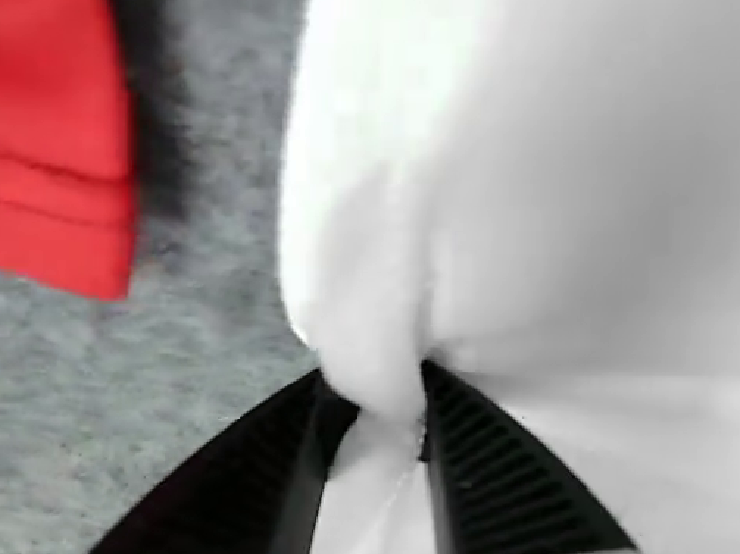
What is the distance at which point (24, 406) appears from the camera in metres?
0.125

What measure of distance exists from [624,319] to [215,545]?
0.068 m

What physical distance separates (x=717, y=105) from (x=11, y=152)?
8.8cm

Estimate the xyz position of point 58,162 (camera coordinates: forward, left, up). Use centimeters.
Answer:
(8.4, 3.9, 1.4)

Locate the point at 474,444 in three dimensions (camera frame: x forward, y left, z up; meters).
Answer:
(0.101, -0.016, -0.025)

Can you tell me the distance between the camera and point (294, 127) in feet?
0.284

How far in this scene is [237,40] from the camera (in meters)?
0.080

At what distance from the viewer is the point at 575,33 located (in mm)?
78

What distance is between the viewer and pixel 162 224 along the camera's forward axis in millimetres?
99

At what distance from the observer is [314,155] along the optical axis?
88 millimetres

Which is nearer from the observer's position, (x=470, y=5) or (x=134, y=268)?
(x=470, y=5)

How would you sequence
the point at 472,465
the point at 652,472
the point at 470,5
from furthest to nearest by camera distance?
the point at 652,472 > the point at 472,465 > the point at 470,5

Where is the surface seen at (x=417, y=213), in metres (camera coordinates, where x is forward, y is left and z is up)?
(0.092, -0.007, 0.009)

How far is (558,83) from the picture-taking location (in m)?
0.081

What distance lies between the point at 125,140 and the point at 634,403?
91mm

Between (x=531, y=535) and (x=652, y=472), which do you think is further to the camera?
(x=652, y=472)

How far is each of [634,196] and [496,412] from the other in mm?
40

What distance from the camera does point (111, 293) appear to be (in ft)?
0.317

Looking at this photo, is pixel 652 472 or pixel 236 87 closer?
pixel 236 87

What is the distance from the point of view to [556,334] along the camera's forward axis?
0.107 m

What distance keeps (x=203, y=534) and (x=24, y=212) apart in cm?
4.8

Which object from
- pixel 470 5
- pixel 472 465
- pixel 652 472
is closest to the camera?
pixel 470 5

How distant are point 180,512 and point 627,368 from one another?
0.073 meters
